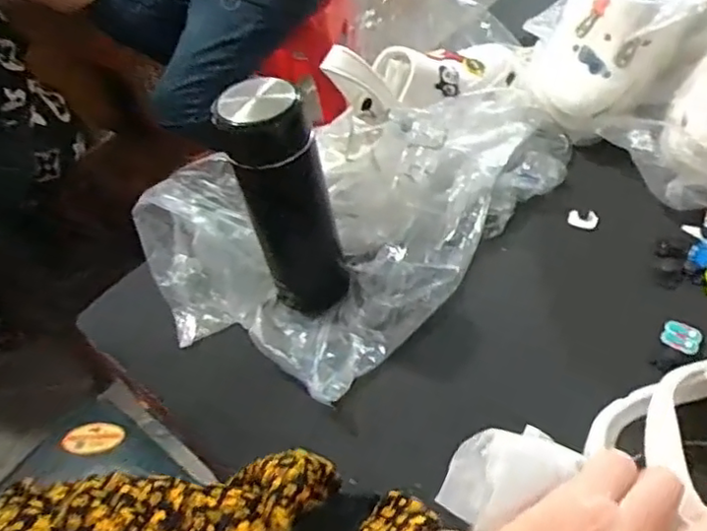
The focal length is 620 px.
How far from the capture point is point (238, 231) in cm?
55.9

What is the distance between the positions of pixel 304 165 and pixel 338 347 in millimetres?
147

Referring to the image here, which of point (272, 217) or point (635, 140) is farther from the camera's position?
point (635, 140)

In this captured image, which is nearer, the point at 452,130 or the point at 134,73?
the point at 452,130

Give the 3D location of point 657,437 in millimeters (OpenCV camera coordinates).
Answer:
(165, 93, 325)

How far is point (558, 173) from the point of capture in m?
0.593

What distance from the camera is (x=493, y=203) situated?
56.7 cm

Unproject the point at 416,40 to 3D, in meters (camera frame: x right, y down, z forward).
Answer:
(0.070, -0.246, 0.658)

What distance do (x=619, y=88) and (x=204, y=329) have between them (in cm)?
44.7

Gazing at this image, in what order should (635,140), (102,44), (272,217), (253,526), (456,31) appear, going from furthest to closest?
1. (102,44)
2. (456,31)
3. (635,140)
4. (272,217)
5. (253,526)

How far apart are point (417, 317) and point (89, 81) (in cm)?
104.1

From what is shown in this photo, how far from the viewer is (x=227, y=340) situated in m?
0.552

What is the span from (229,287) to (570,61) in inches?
15.51

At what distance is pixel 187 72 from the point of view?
57.41 inches

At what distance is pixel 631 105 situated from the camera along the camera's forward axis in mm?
583

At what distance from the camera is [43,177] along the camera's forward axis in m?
1.277

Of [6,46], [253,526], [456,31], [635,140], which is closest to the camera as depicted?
[253,526]

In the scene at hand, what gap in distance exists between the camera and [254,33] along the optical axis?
147.8 cm

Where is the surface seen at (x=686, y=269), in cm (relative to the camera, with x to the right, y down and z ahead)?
(28.5, 0.3, 50.1)

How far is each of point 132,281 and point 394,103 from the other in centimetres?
30.9

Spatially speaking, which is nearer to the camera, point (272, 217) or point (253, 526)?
point (253, 526)

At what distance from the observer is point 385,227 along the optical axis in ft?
1.865

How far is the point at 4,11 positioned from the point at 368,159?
0.776 metres
